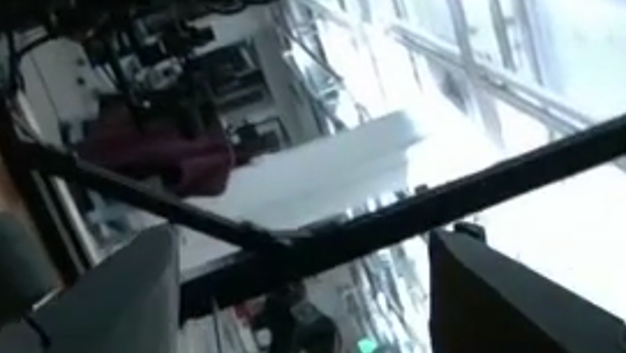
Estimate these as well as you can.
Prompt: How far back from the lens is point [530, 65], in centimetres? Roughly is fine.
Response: About 436 cm

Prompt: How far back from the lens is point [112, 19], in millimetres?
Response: About 669 mm

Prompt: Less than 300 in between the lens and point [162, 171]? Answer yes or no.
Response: Yes

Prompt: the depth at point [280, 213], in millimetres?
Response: About 4473 mm

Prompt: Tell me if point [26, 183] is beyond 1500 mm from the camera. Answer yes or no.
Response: No

